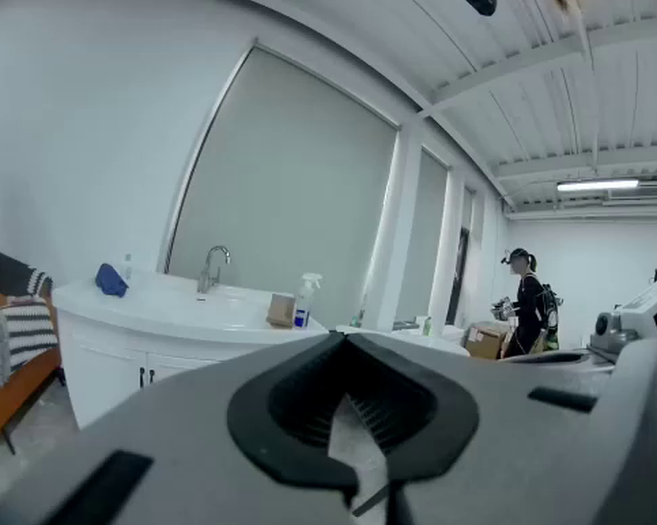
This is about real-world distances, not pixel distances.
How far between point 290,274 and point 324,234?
0.40 meters

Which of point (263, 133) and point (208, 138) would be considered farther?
point (263, 133)

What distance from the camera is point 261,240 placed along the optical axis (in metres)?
1.36

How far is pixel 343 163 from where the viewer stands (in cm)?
161.8

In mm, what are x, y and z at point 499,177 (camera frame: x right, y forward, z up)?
(2800, 2532, 1332)

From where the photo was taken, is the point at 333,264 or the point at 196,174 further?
the point at 333,264

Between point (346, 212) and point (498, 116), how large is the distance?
2.24 metres

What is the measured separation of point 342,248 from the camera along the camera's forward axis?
1705mm

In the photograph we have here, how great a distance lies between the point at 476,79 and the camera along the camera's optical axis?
1178mm

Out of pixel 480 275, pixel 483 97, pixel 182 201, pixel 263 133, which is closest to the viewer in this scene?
pixel 182 201

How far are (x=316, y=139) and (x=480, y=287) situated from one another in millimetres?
3282

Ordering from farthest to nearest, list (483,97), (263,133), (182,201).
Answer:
(483,97) > (263,133) > (182,201)

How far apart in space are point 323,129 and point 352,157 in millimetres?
356

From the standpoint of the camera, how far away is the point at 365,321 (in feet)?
6.14

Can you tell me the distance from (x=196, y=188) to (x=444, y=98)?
2.34 metres

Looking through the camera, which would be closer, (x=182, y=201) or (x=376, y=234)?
(x=182, y=201)

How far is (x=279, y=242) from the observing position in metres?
1.43

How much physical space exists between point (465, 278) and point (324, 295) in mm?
2550

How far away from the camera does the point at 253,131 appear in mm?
1218

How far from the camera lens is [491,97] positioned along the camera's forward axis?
4.502 feet

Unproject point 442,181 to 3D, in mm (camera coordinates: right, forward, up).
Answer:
(1579, 2449, 1100)

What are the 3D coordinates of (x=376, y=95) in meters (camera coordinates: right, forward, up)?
(0.435, 1.551, 1.583)

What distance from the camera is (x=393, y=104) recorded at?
1616mm
